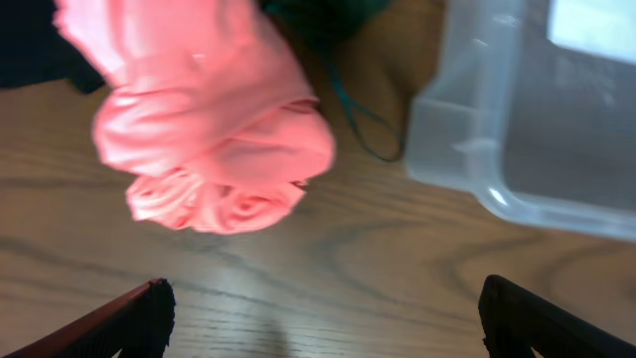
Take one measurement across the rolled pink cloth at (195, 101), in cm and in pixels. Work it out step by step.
Actual size: about 14.2 cm
Edges: (93, 136), (301, 67)
Size in the image = sqrt((301 - 93)^2 + (136 - 67)^2) = 219 px
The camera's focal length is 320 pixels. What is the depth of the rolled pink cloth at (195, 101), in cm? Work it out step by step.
Depth = focal length * actual size / size in the image = 320 * 14.2 / 219 = 20.7 cm
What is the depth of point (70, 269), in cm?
24.0
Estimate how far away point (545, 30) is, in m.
0.28
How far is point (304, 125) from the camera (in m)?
0.22
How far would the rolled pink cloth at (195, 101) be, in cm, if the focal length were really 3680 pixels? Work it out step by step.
Depth = focal length * actual size / size in the image = 3680 * 14.2 / 219 = 238.6 cm
